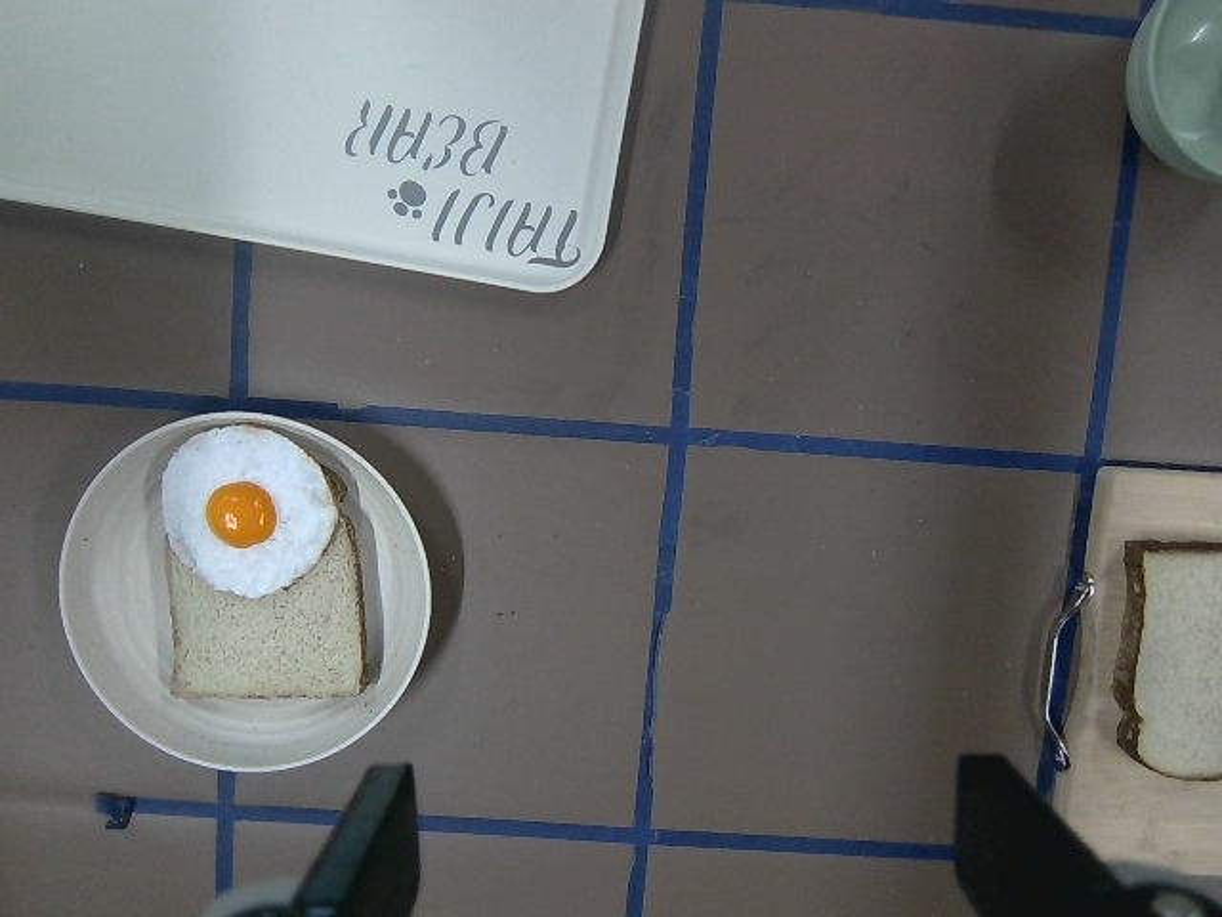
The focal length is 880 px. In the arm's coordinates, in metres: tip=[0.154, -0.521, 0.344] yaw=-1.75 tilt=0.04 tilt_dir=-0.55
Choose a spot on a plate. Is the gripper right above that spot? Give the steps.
Plate: pixel (111, 562)
Spot straight below the gripper: (629, 528)
Offset right in the image ~ -0.288 m
Offset up in the image ~ -0.013 m
Image right, in the arm's axes = (cos(yaw), sin(yaw)) = (cos(-1.75), sin(-1.75)) = (-0.178, -0.984)
Image up, in the arm's axes = (-sin(yaw), cos(yaw)) = (0.984, -0.178)
Move = offset right * image right + offset up * image up = -0.288 * (-0.178, -0.984) + (-0.013) * (0.984, -0.178) = (0.038, 0.286) m
Goal = tip + move = (0.154, -0.521) + (0.038, 0.286) = (0.192, -0.235) m
Length of the move = sqrt(0.038**2 + 0.286**2) = 0.289 m
Lined up (within 0.02 m)? 0.289 >= 0.02, so no
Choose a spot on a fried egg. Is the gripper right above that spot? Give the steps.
Fried egg: pixel (249, 505)
Spot straight below the gripper: (629, 528)
Offset right in the image ~ -0.201 m
Offset up in the image ~ 0.021 m
Image right, in the arm's axes = (cos(yaw), sin(yaw)) = (cos(-1.75), sin(-1.75)) = (-0.178, -0.984)
Image up, in the arm's axes = (-sin(yaw), cos(yaw)) = (0.984, -0.178)
Move = offset right * image right + offset up * image up = -0.201 * (-0.178, -0.984) + 0.021 * (0.984, -0.178) = (0.056, 0.194) m
Goal = tip + move = (0.154, -0.521) + (0.056, 0.194) = (0.210, -0.327) m
Length of the move = sqrt(0.056**2 + 0.194**2) = 0.202 m
Lined up (within 0.02 m)? 0.202 >= 0.02, so no
